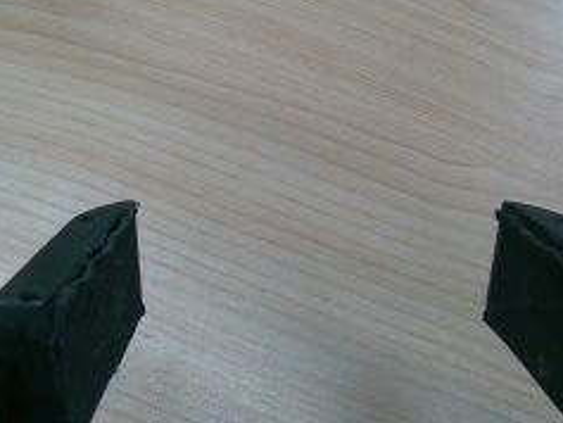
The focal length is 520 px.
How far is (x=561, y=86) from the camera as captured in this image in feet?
0.67

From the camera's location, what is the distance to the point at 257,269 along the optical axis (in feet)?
0.49

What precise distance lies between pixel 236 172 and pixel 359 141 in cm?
4.5

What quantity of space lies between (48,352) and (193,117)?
0.396ft

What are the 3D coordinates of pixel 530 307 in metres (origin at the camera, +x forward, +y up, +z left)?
(0.084, -0.015, -0.040)

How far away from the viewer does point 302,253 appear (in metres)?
0.15

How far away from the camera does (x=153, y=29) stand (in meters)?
0.20

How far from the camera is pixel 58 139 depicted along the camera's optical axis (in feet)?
0.54

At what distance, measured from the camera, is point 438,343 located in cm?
14.2

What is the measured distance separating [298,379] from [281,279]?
28 millimetres

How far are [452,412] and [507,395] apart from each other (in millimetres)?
16

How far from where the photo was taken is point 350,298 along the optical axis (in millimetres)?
146

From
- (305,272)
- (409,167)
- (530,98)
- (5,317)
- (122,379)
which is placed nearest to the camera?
(5,317)

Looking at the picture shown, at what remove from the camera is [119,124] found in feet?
0.56

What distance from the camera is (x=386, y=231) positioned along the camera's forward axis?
0.522ft

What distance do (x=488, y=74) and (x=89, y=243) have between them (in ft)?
0.58

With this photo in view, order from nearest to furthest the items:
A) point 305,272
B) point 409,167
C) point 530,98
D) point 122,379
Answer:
point 122,379, point 305,272, point 409,167, point 530,98

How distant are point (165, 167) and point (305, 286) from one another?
0.06m

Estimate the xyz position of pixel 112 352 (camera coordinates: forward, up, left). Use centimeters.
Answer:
(8.6, -2.4, 2.8)

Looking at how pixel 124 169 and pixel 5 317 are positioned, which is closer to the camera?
pixel 5 317

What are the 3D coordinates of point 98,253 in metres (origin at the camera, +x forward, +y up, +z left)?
(0.080, -0.006, 0.029)

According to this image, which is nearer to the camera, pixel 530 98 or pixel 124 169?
pixel 124 169

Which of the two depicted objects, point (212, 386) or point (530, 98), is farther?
point (530, 98)
